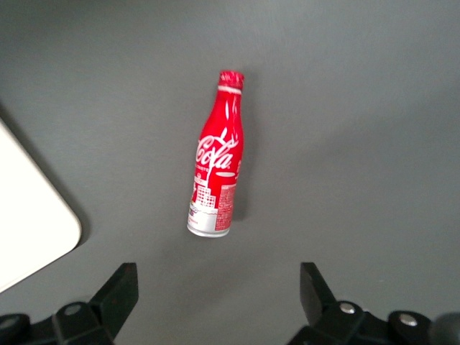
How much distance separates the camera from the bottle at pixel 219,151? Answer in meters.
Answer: 0.294m
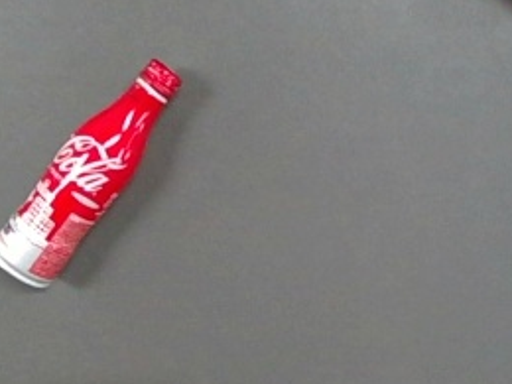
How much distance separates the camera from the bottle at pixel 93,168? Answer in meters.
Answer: 0.539m
